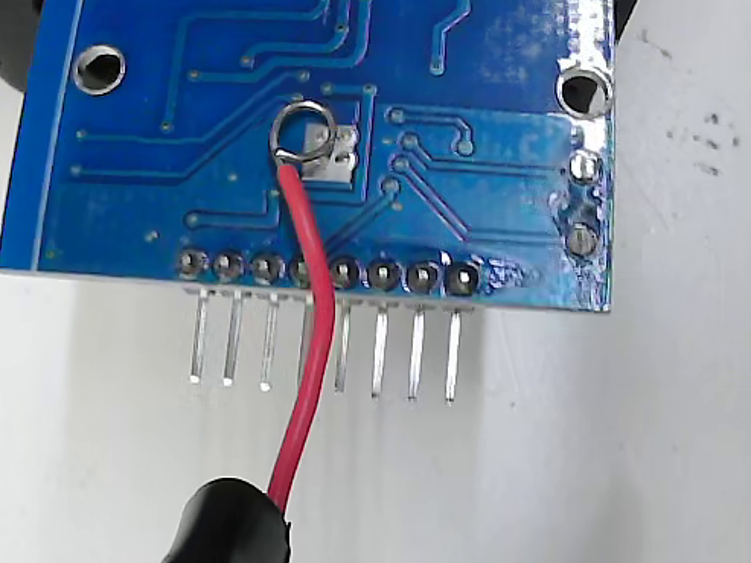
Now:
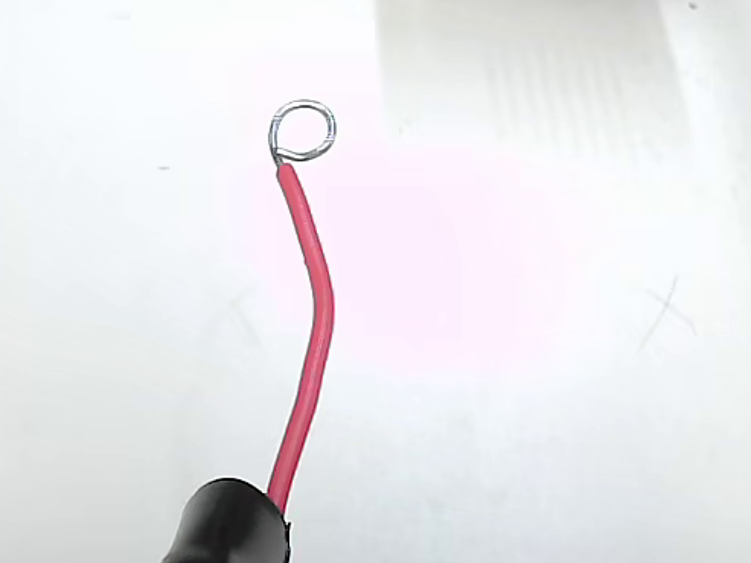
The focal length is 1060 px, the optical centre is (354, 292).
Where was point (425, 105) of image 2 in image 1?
[117, 454]
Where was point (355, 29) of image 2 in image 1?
[47, 326]
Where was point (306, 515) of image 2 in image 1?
out of view
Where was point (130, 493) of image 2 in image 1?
out of view
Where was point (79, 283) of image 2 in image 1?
out of view
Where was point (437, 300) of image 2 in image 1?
out of view
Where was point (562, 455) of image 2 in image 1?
out of view
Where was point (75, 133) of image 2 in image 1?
out of view
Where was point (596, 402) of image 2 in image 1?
out of view
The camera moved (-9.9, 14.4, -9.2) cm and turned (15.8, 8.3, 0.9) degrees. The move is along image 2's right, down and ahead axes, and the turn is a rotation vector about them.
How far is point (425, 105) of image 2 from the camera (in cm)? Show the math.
Same point in image 1: (117, 454)
Lens distortion: too large to triangulate
Depth by eye ≈ 28.4 cm
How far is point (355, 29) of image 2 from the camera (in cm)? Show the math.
Same point in image 1: (47, 326)
Lens distortion: too large to triangulate
Depth by eye ≈ 29.5 cm
